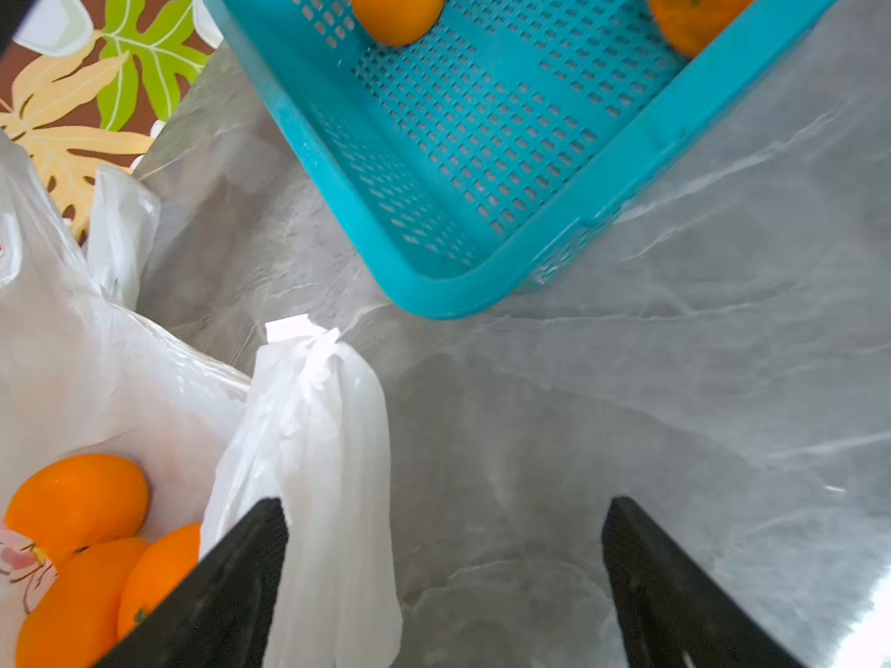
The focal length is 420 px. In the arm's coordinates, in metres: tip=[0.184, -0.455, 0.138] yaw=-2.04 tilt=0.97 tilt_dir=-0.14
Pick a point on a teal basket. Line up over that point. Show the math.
Teal basket: pixel (479, 143)
Spot straight below the gripper: (553, 509)
Gap right in the image ≈ -0.023 m
Gap up in the image ≈ 0.199 m
Image right, in the arm's axes = (cos(yaw), sin(yaw)) = (cos(-2.04), sin(-2.04)) = (-0.452, -0.892)
Image up, in the arm's axes = (-sin(yaw), cos(yaw)) = (0.892, -0.452)
Move = gap right × image right + gap up × image up = -0.023 × (-0.452, -0.892) + 0.199 × (0.892, -0.452) = (0.188, -0.069) m
Goal = tip + move = (0.184, -0.455) + (0.188, -0.069) = (0.372, -0.524) m
Length of the move = √(0.188² + (-0.069)²) = 0.200 m
Lined up already (within 0.02 m)? 0.200 ≥ 0.02, so no
